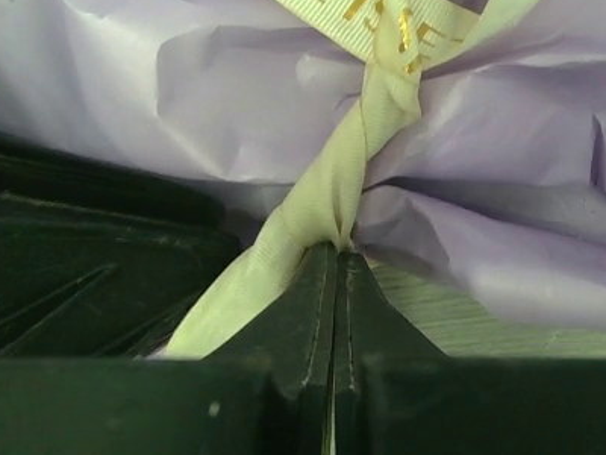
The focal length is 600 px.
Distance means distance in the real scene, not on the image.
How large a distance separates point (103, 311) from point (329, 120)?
7.3cm

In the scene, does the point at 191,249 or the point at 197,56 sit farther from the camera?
the point at 191,249

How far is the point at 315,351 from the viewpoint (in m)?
0.09

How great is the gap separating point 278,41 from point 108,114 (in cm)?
4.3

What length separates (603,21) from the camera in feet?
0.39

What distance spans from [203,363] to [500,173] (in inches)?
4.93

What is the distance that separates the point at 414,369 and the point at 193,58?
11.3 centimetres

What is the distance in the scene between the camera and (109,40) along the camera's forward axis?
0.13 m

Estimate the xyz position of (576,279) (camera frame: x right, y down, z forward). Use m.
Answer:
(0.065, 0.012, 0.136)

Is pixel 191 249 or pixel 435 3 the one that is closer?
pixel 435 3

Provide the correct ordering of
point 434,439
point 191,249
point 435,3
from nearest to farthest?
1. point 434,439
2. point 435,3
3. point 191,249

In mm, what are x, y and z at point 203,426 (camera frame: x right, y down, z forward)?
(-5, 11, 33)

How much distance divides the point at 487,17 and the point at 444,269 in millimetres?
60

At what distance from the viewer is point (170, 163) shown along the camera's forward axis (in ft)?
0.48

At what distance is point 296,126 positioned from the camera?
0.469ft

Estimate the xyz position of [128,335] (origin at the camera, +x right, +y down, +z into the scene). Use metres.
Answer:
(-0.045, 0.028, 0.158)

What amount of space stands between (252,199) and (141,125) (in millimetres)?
42

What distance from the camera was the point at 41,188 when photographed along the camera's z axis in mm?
159

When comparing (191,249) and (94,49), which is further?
(191,249)

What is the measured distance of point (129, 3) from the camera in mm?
128

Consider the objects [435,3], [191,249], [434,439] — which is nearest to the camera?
[434,439]

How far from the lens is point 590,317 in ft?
0.45

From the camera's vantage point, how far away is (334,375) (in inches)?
3.04
